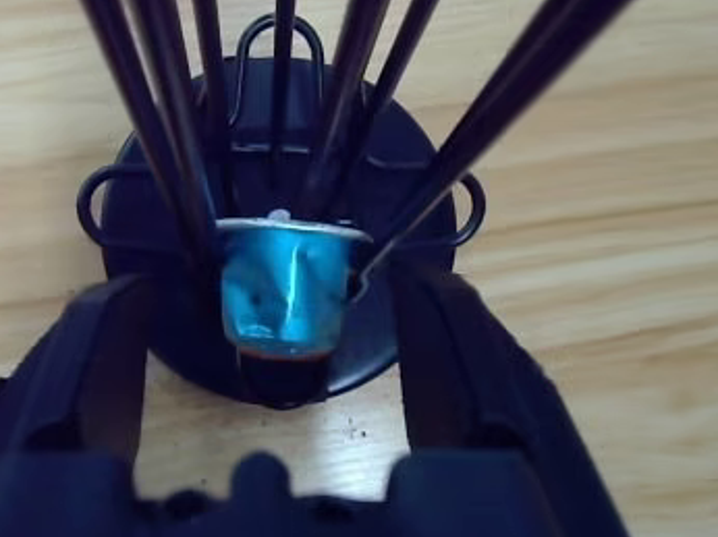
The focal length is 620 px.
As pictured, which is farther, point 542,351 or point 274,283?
point 542,351

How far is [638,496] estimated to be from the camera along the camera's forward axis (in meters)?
0.203

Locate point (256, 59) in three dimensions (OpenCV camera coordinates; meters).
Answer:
(-0.033, -0.068, 0.202)

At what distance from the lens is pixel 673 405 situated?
21.1 centimetres

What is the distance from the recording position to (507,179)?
217mm

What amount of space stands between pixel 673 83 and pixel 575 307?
0.287 ft

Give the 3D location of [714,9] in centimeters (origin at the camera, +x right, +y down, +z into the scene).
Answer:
(12.3, -9.1, 24.4)

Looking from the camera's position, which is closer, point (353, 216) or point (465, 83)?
point (353, 216)

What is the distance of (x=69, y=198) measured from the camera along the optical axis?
0.189 meters

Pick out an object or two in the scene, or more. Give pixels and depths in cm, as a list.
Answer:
- capsule (281, 287): 12.2 cm

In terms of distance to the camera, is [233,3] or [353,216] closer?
[353,216]

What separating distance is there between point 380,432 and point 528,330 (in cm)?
5.8

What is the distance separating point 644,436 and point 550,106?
11.2 cm

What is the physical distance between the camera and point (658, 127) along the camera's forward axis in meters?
0.231

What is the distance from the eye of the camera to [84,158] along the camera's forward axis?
0.632 feet

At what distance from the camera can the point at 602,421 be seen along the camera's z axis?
0.206m

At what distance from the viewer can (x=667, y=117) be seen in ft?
0.761

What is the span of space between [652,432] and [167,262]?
0.161 m
